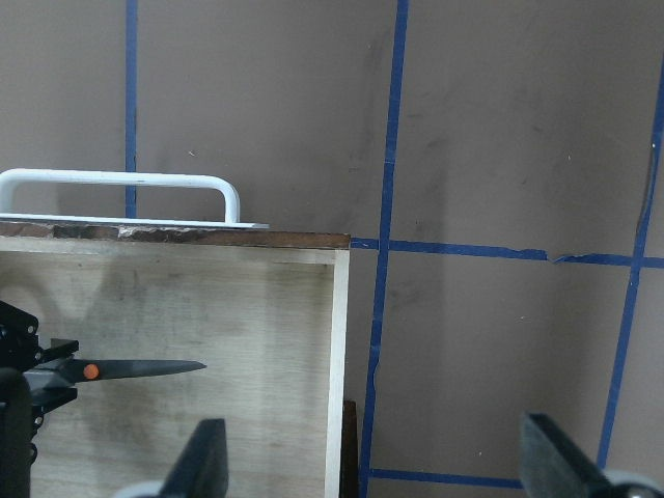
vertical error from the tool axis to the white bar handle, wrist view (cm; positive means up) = 9.0
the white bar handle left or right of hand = left
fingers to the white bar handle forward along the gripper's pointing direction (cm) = 17.5
